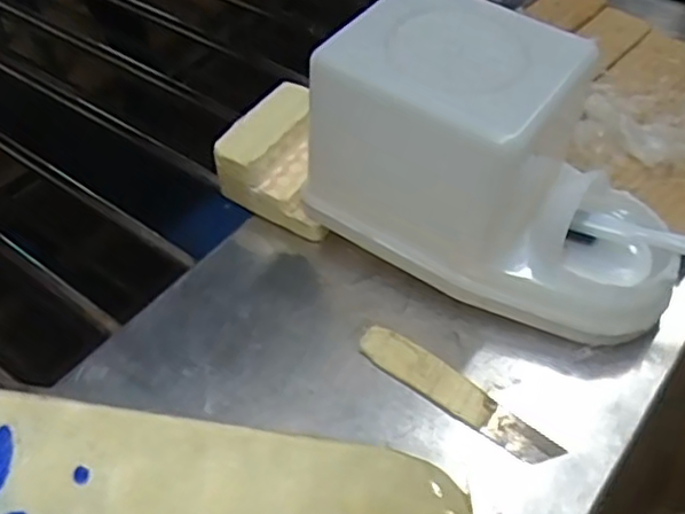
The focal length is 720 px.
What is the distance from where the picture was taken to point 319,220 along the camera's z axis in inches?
15.54

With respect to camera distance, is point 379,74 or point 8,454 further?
point 379,74

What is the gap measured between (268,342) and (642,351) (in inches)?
7.30

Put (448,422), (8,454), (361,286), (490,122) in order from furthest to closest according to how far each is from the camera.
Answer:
(361,286), (448,422), (490,122), (8,454)

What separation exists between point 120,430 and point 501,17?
316mm

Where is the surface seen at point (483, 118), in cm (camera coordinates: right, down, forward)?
(6.0, -5.8, 30.1)

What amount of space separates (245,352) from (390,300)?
81 mm

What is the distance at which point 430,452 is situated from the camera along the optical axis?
0.32 meters

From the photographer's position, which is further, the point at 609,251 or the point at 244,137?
the point at 244,137

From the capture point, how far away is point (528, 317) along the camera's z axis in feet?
1.17

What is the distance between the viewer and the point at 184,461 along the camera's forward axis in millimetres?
88

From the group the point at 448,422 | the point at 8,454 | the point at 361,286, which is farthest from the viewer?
the point at 361,286

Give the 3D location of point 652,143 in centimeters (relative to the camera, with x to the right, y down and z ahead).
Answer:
(18.7, -6.8, 43.2)

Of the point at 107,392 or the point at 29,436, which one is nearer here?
the point at 29,436

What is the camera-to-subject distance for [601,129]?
449 millimetres

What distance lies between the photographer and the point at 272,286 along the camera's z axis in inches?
15.35

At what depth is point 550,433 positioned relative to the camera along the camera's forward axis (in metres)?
0.33

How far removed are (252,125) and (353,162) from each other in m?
0.09

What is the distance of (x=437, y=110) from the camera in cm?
30.6

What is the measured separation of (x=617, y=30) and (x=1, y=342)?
63.7cm

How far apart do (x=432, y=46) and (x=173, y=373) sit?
201 millimetres

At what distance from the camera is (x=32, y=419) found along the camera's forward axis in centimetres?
8.1

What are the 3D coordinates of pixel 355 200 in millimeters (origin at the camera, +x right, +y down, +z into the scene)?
(7, -30, 372)
